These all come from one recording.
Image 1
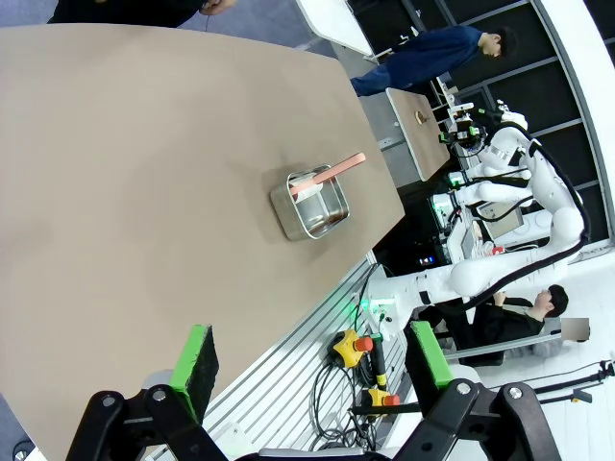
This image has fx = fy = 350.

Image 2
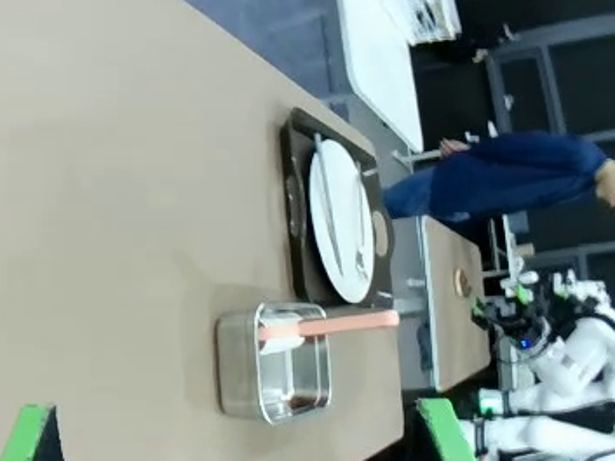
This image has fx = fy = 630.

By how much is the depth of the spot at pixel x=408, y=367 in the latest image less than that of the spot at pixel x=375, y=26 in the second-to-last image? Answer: 137.7 cm
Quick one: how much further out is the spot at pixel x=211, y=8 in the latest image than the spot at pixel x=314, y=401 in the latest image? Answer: 165.9 cm
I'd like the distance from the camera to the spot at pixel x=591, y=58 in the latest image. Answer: 391.1 cm
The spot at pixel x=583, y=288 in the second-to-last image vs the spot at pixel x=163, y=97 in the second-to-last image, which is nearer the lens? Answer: the spot at pixel x=163, y=97 in the second-to-last image
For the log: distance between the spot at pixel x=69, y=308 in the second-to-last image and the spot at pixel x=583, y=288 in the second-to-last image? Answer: 409.4 cm
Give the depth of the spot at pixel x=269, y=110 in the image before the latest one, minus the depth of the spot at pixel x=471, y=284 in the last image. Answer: -209.3 cm
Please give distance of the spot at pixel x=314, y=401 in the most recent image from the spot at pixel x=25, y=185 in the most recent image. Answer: 45.9 cm
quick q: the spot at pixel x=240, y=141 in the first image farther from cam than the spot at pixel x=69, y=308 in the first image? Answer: yes
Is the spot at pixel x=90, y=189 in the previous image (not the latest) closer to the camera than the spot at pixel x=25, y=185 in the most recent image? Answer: yes
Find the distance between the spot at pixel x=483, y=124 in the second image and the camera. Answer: 409.2 cm
